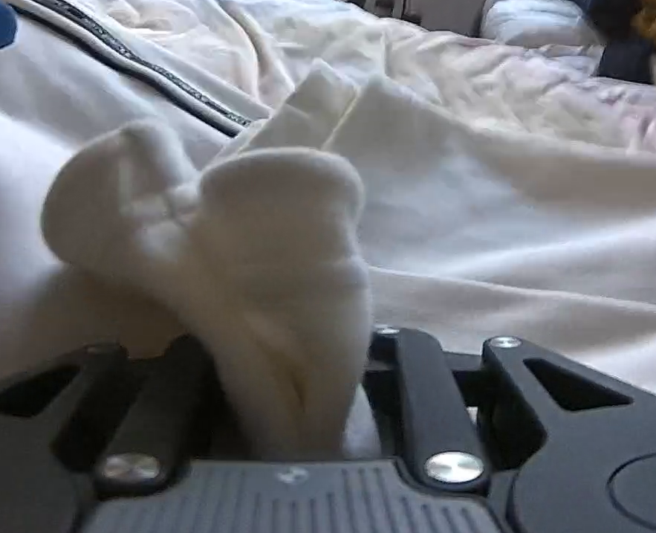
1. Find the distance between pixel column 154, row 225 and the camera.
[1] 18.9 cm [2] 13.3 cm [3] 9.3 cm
[3] 9.3 cm
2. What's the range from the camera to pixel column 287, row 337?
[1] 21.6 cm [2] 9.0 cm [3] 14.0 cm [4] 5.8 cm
[2] 9.0 cm
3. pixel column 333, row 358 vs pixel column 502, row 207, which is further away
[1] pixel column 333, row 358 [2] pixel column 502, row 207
[2] pixel column 502, row 207
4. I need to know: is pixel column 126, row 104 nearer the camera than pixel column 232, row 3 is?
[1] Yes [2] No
[1] Yes
